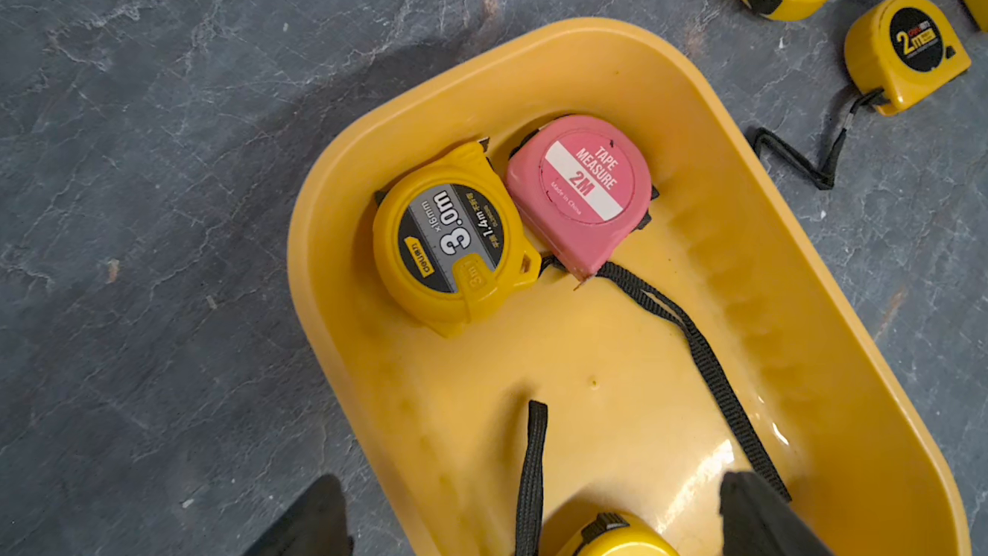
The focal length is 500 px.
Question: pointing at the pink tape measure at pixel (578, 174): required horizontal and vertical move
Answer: The offset is 22 millimeters to the right and 8 millimeters up.

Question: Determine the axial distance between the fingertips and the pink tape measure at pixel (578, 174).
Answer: 141 millimeters from the fingertips.

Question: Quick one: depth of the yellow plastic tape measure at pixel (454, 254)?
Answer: 191 millimeters from the camera.

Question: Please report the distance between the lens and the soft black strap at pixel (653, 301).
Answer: I'd estimate 232 millimeters.

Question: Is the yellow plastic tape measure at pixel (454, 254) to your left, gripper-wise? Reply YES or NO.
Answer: YES.

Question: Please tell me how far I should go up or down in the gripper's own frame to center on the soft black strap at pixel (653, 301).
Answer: The up/down offset of the soft black strap at pixel (653, 301) from the tool axis, in the tool frame, is 47 millimeters down.

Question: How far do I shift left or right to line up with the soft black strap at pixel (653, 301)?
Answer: For the soft black strap at pixel (653, 301): 58 millimeters to the right.

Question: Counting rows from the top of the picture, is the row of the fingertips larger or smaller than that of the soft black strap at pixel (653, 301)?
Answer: The row number is larger for the fingertips.

